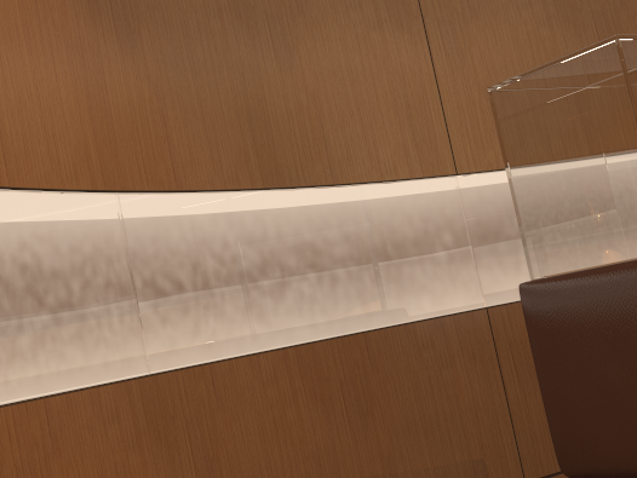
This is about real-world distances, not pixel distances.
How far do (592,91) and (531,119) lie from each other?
7.5 inches

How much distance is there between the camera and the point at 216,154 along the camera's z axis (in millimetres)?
2625

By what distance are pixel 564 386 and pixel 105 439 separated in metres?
1.14

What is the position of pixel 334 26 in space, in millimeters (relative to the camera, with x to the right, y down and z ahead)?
(46, -609, 3071)

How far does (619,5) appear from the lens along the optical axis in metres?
3.71

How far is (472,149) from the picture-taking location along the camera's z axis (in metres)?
3.32

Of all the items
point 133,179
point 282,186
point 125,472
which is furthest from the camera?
point 282,186

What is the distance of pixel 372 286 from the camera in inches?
117

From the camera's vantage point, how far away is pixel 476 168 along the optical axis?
10.9 ft

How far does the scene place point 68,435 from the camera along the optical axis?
2.02 meters

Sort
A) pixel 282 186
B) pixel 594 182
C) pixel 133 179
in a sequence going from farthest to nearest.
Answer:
pixel 282 186 > pixel 594 182 > pixel 133 179

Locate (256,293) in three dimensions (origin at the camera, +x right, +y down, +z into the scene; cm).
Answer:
(-15, 13, 264)

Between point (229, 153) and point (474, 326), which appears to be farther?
point (474, 326)

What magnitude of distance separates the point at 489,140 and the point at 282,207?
879 mm

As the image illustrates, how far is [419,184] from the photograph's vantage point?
3.17 metres

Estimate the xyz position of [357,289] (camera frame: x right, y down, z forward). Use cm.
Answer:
(10, 14, 293)

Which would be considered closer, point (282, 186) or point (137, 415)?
point (137, 415)

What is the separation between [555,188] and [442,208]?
0.59 metres

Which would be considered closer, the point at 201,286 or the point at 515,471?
the point at 201,286

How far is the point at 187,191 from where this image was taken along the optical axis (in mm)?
2520

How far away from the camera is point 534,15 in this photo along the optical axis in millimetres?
3557

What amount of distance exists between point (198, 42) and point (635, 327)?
1.23 m

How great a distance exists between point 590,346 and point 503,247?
0.78m
